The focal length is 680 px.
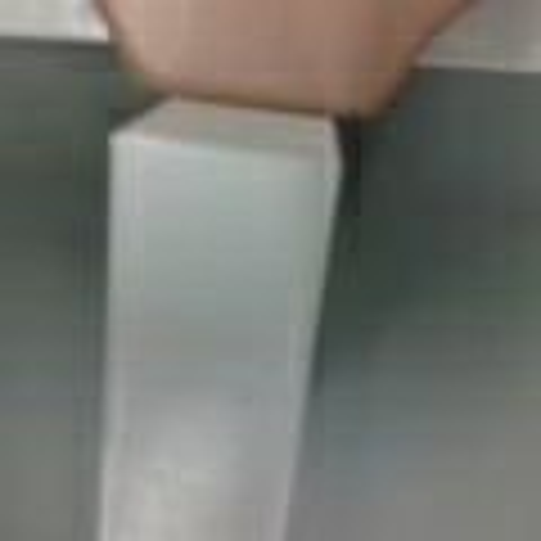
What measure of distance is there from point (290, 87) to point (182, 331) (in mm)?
32

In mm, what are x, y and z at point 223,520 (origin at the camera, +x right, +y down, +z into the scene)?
(-7, 23, 69)

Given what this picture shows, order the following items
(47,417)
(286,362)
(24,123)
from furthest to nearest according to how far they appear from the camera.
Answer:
1. (47,417)
2. (24,123)
3. (286,362)

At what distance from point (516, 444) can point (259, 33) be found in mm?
111

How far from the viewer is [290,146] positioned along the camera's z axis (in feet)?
0.197

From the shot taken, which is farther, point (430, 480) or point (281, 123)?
point (430, 480)

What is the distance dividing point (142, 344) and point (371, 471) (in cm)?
10.4

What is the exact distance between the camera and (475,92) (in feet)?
0.415

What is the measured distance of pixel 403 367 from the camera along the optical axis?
14.6 cm

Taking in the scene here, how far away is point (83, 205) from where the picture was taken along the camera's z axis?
5.36 inches

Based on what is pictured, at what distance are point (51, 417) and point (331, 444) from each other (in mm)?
63

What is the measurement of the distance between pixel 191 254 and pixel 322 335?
0.286ft

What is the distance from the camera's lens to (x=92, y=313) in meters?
0.144

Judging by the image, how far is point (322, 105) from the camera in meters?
0.078

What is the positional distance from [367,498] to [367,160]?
0.254 feet

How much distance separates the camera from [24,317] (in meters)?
0.145

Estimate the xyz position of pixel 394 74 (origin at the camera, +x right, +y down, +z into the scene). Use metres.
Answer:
(0.012, -0.025, 0.078)

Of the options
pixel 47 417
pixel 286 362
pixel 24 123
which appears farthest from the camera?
pixel 47 417

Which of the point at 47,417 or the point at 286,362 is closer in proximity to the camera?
the point at 286,362

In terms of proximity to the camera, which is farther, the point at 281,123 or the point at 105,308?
the point at 105,308

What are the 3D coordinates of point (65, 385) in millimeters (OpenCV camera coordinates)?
(-50, 21, 151)

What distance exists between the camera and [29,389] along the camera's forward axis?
0.497 feet

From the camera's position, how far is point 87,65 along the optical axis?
12.7 cm
